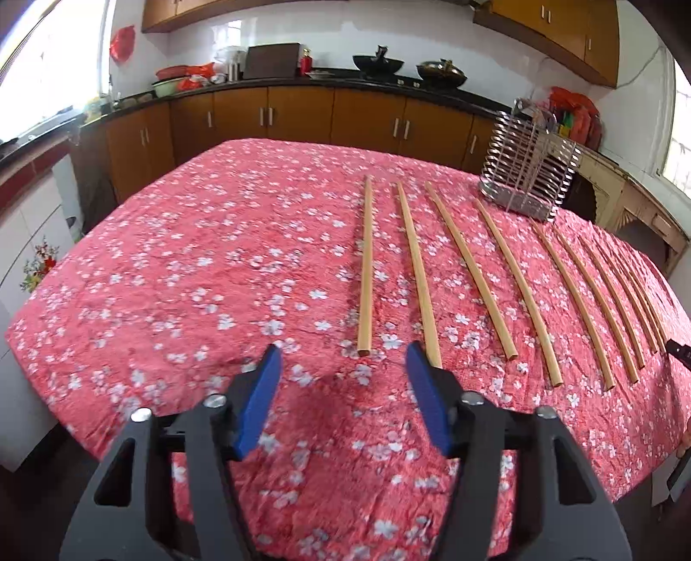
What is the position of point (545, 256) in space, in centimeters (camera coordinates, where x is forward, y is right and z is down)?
(24.0, 22.8, -2.7)

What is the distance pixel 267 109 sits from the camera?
4.056 feet

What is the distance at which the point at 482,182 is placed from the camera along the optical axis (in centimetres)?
33.0

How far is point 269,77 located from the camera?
1.454 meters

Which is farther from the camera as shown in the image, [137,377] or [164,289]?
[164,289]

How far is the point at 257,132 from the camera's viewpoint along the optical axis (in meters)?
1.333

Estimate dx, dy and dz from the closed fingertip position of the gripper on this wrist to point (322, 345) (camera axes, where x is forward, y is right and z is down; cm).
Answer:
(0.7, -1.2, -0.1)

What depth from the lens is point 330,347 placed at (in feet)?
0.449

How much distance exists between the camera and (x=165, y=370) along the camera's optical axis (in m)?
0.111

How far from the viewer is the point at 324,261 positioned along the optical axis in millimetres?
189

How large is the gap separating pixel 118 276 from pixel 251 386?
0.164 meters

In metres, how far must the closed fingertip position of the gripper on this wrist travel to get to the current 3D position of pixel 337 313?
0.029

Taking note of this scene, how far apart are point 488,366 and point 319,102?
4.815 feet

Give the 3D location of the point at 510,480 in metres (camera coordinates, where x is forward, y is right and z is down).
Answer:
(0.082, 0.081, 0.097)

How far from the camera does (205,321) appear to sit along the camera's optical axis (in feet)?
0.454

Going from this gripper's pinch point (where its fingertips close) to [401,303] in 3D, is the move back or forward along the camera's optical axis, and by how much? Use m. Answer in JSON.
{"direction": "forward", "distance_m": 0.037}

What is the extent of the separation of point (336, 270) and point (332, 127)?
4.511 feet

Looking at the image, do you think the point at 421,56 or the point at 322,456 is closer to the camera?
the point at 322,456

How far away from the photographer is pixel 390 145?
51.32 inches

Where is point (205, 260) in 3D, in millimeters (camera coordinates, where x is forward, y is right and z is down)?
(177, -102, -15)

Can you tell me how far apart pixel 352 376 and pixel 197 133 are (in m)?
1.850

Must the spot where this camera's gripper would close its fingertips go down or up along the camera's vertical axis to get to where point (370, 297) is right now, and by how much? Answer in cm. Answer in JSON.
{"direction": "up", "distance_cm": 2.4}

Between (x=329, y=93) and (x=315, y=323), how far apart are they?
1.421 m

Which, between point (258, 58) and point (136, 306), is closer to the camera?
point (136, 306)

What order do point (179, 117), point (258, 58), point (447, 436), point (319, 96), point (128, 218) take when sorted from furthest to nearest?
point (258, 58)
point (179, 117)
point (319, 96)
point (128, 218)
point (447, 436)

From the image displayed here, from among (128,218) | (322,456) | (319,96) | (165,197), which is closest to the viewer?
(322,456)

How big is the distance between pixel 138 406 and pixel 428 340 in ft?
0.523
